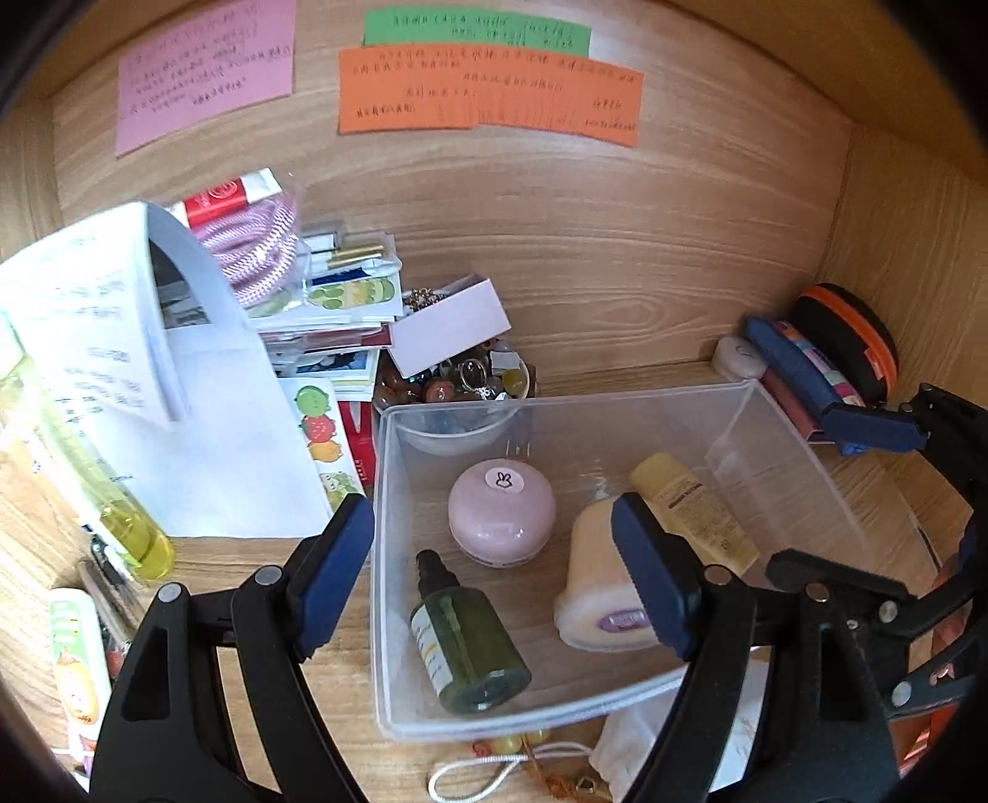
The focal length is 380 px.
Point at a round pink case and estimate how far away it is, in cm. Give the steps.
Pixel: (501, 511)
Edges: (447, 513), (556, 513)
Apparent size = 556 - 447 = 109 px
Real size: about 6.0 cm
Depth = focal length * real size / apparent size = 380 * 6.0 / 109 = 20.9 cm
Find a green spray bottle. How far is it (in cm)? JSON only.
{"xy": [467, 642], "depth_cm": 13.5}
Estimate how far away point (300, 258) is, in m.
0.165
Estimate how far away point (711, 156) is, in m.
0.233
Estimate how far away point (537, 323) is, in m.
0.310
